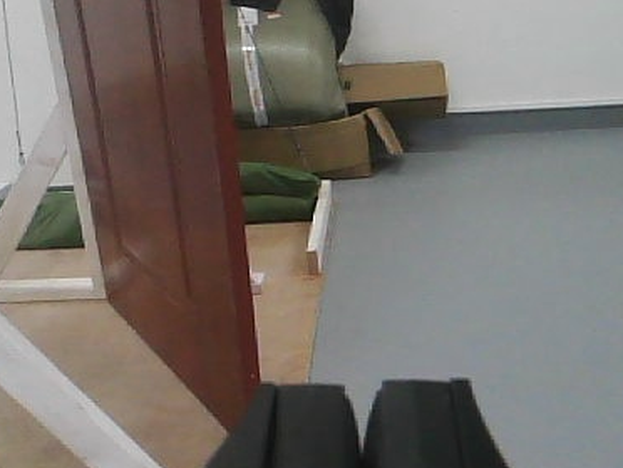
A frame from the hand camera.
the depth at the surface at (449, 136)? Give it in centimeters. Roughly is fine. 368
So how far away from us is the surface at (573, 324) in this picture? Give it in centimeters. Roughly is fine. 200
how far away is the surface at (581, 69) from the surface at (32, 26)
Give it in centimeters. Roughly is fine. 223
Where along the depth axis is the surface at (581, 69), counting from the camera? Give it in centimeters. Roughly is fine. 354
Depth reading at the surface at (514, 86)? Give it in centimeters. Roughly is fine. 360
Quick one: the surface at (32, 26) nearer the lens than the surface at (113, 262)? no
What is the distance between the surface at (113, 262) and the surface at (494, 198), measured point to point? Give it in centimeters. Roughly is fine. 138
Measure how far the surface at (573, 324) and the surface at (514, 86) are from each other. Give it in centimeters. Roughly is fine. 183
